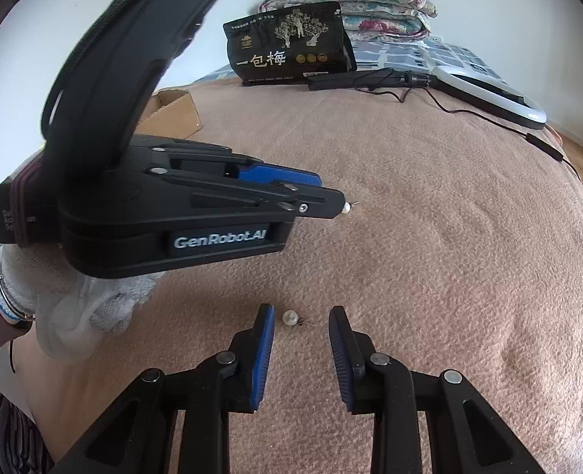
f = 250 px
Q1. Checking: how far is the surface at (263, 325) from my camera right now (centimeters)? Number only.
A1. 9.3

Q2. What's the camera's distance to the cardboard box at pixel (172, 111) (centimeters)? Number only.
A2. 28.7

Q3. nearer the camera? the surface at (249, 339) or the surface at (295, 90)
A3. surface at (249, 339)

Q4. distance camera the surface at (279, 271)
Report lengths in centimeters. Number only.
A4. 15.9

